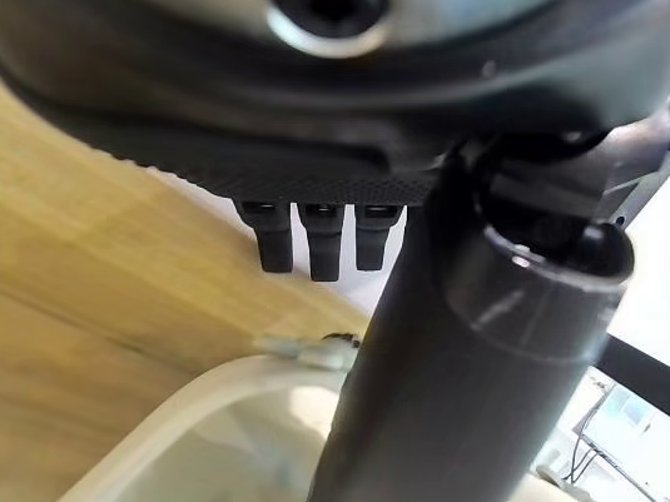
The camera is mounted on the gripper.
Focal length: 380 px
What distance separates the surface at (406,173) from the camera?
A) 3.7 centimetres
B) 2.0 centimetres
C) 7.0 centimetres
C

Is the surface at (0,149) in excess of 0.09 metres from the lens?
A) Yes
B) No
A

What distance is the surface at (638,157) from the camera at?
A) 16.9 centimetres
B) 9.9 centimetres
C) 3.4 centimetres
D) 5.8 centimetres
D

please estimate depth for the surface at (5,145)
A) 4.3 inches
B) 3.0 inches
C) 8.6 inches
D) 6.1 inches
D

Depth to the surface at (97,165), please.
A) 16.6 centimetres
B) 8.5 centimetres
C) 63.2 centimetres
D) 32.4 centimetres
A

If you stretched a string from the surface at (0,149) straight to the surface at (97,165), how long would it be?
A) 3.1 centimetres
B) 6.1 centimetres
A

